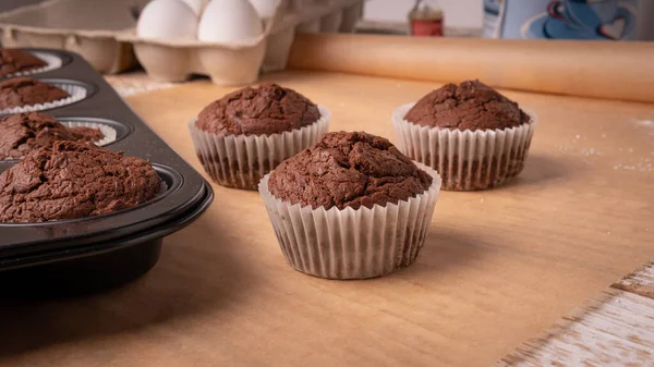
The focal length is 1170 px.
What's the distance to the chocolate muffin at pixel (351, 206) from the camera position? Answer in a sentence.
The camera's distance to the chocolate muffin at pixel (351, 206) comes out to 45.5cm.
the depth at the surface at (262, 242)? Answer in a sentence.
From where the picture was taken, the surface at (262, 242) is about 50.9cm away.
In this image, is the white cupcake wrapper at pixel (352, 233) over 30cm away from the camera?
yes
